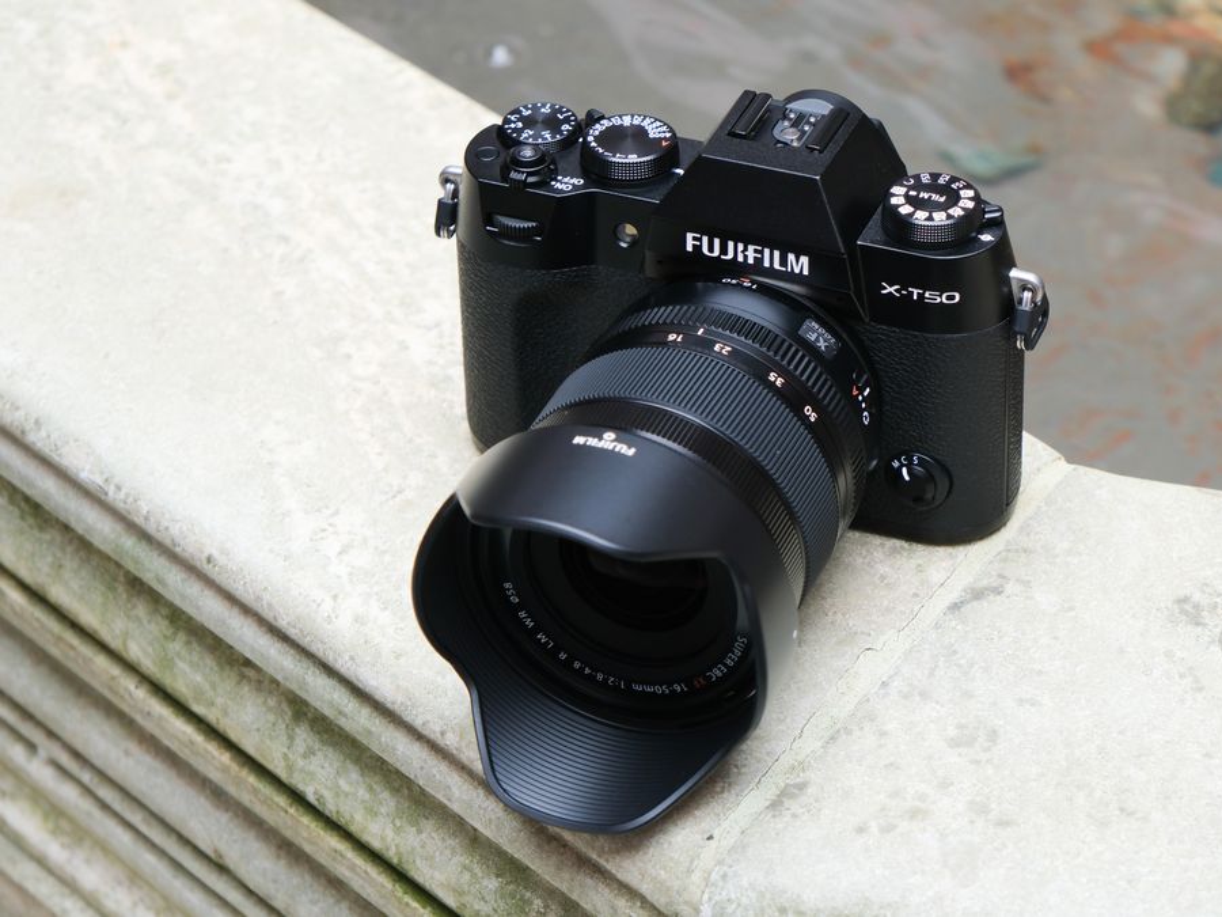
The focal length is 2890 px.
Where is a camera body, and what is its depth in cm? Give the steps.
Position in the image: (759, 232)
Edges: (447, 178), (1019, 364)
Size in pixels = sqrt((1019 - 447)^2 + (364 - 178)^2) = 601 px
Physical size: about 11.6 cm
Distance from the camera = focal length * physical size / size in pixels = 2890 * 11.6 / 601 = 55.8 cm
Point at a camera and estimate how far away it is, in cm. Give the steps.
Position in the image: (699, 423)
Edges: (504, 795), (856, 110)
Size in pixels = sqrt((856 - 504)^2 + (795 - 110)^2) = 770 px
Physical size: about 14.5 cm
Distance from the camera = focal length * physical size / size in pixels = 2890 * 14.5 / 770 = 54.4 cm
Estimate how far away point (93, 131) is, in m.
0.702
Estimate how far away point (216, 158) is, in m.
0.697
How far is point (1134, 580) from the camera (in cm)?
59.4
